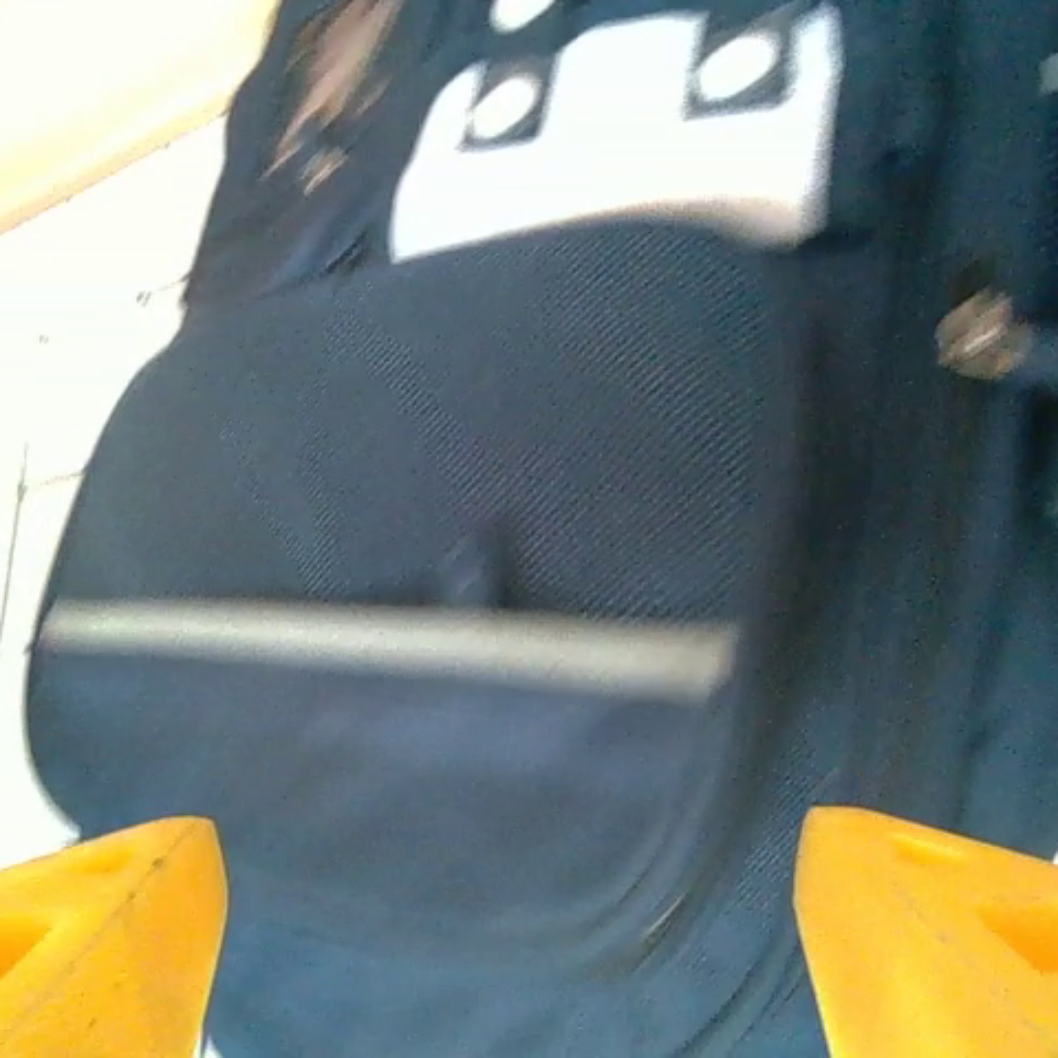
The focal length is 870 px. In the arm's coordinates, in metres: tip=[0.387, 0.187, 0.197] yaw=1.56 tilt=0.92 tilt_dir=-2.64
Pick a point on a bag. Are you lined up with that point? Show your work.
Bag: at (653, 441)
Where the gripper would land if it went straight down: (725, 838)
Error right in the picture ≈ -0.006 m
Error up in the picture ≈ 0.073 m
Picture right, in the arm's axes = (cos(yaw), sin(yaw)) = (cos(1.56), sin(1.56)) = (0.011, 1.000)
Picture up, in the arm's axes = (-sin(yaw), cos(yaw)) = (-1.000, 0.011)
Move = error right × picture right + error up × picture up = -0.006 × (0.011, 1.000) + 0.073 × (-1.000, 0.011) = (-0.073, -0.005) m
Goal = tip + move = (0.387, 0.187) + (-0.073, -0.005) = (0.314, 0.182) m
Length of the move = √((-0.073)² + (-0.005)²) = 0.073 m
Lined up (within 0.02 m)? 0.073 ≥ 0.02, so no
